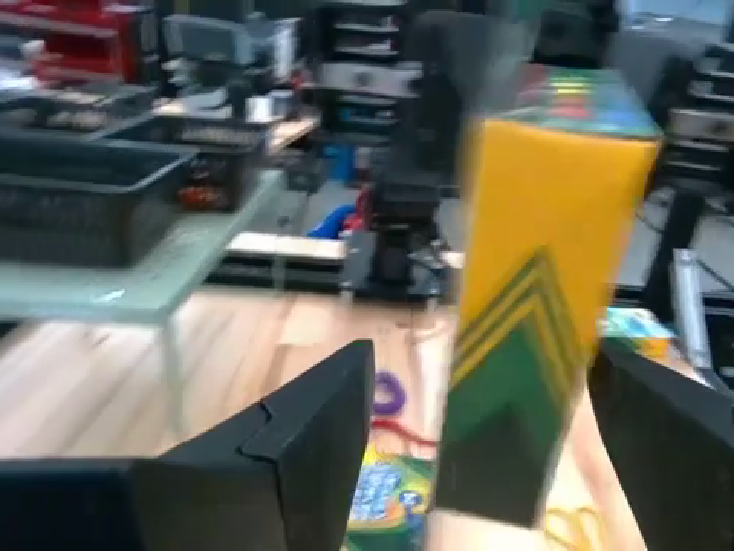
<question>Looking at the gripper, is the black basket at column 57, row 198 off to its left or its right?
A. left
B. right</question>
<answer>A</answer>
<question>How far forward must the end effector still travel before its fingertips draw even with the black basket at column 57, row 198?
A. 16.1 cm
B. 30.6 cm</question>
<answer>A</answer>
